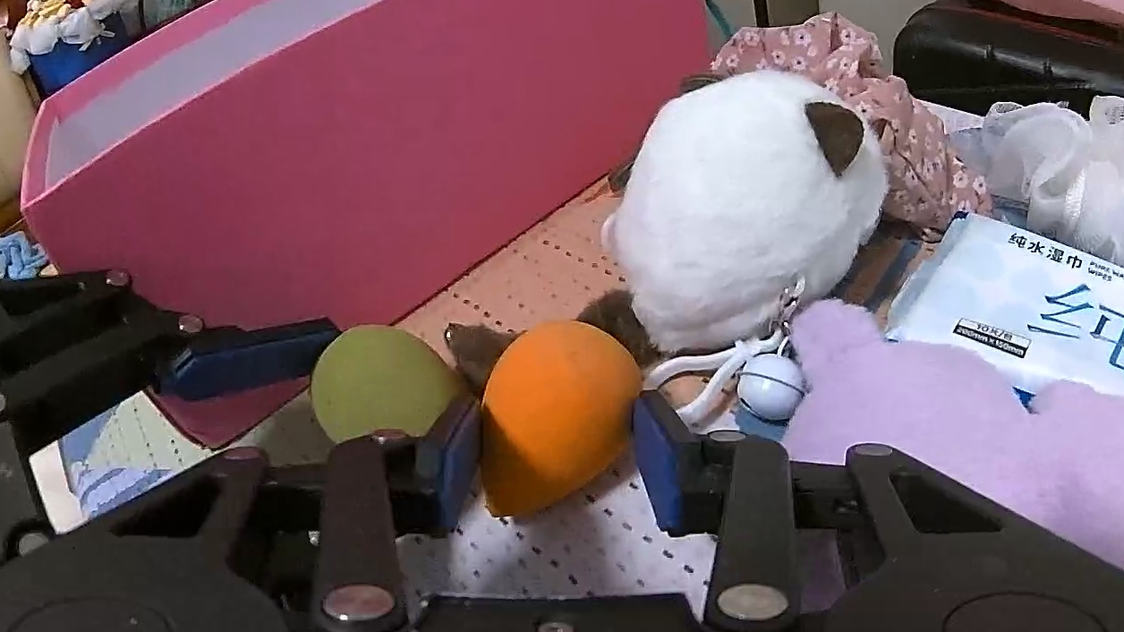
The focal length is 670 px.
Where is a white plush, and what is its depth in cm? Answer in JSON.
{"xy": [735, 207], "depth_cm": 16.5}
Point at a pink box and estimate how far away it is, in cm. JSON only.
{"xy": [367, 117], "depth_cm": 20.8}
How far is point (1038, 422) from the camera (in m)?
0.113
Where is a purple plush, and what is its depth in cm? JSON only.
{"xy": [1093, 465], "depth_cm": 10.0}
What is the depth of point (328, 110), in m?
0.197
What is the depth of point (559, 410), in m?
0.153
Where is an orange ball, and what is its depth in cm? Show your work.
Position in the image: (561, 392)
Opposite edges: (558, 499), (565, 321)
Size in pixels = sqrt((565 - 558)^2 + (499 - 321)^2) = 178 px
Real size: about 4.4 cm
Depth = focal length * real size / size in pixels = 670 * 4.4 / 178 = 16.6 cm
